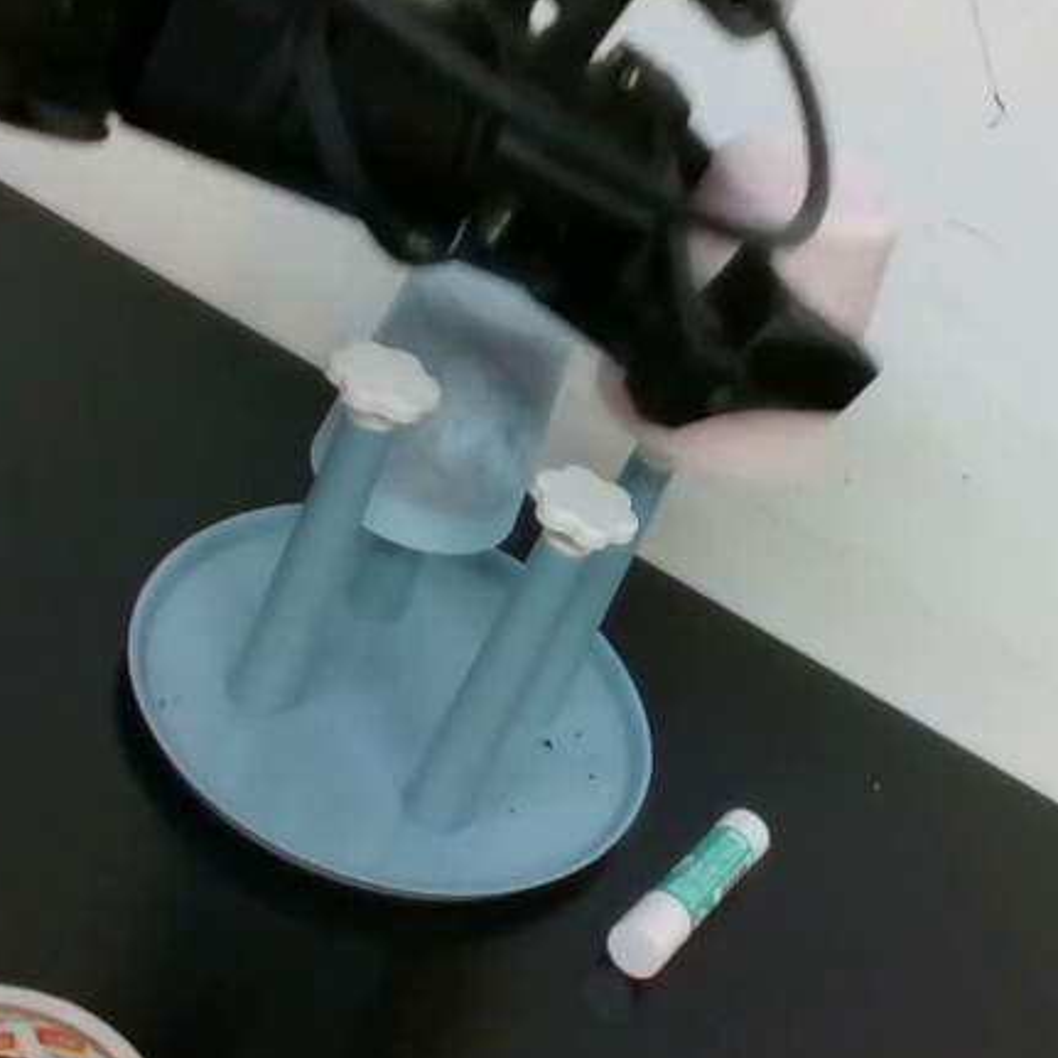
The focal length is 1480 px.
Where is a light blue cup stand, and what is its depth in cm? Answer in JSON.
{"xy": [420, 722], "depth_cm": 49.3}
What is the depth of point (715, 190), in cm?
36.8
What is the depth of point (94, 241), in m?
0.613
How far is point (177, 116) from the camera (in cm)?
29.6
